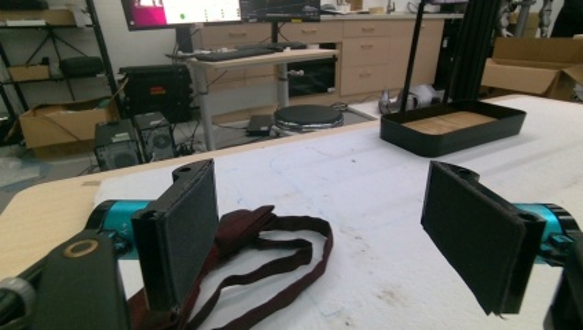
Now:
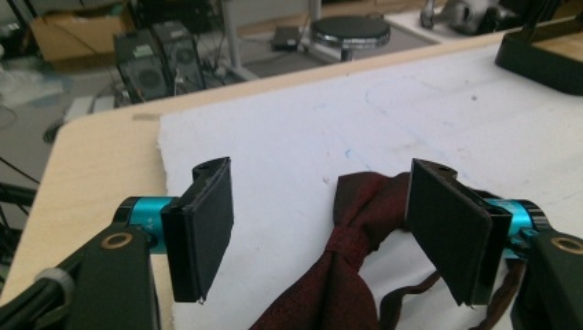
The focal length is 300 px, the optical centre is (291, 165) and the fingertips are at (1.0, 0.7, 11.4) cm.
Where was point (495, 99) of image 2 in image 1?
[368, 161]
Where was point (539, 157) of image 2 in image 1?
[381, 198]
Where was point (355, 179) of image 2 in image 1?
[230, 214]
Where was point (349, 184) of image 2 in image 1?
[225, 218]
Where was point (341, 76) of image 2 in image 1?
[258, 148]
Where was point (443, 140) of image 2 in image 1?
[315, 190]
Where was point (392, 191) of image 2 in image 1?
[247, 219]
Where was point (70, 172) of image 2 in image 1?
[16, 225]
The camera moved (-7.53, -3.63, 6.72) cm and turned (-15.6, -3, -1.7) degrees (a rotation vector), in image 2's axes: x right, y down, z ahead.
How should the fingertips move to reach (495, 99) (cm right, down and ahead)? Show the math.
Same point in image 1: (368, 161)
Lens distortion: small
With the camera's turn undone = (368, 161) rotated by (15.6, 3, 1.7) degrees = (390, 79)
Disparity in x = 390 - 495 = -105 px
Pixels from centre = 390 - 291 = 99 px
Depth = (focal length * move right - pixels from centre * move ahead) / disparity = (300 * (-7.53) - 99 * 6.72) / (-105) = (-2259 - 665.28) / (-105) = -2924.28 / (-105) = 27.9 cm
Right of the camera ≈ 19.2 cm
Down from the camera ≈ -6.1 cm
From the fingertips = (right, down, depth) - fingertips = (19.2, -6.1, 27.9) - (1.0, 0.7, 11.4) = (18.2, -6.8, 16.5) cm
Between the fingers? no
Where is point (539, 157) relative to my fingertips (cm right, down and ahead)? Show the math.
Same point in image 1: (381, 198)
Lens distortion: small
With the camera's turn undone = (381, 198) rotated by (15.6, 3, 1.7) degrees = (399, 119)
Disparity in x = 399 - 539 = -140 px
Pixels from centre = 399 - 291 = 108 px
Depth = (focal length * move right - pixels from centre * move ahead) / disparity = (300 * (-7.53) - 108 * 6.72) / (-140) = (-2259 - 725.76) / (-140) = -2984.76 / (-140) = 21.3 cm
Right of the camera ≈ 17.8 cm
Down from the camera ≈ -0.6 cm
From the fingertips = (right, down, depth) - fingertips = (17.8, -0.6, 21.3) - (1.0, 0.7, 11.4) = (16.8, -1.3, 9.9) cm
Between the fingers? no
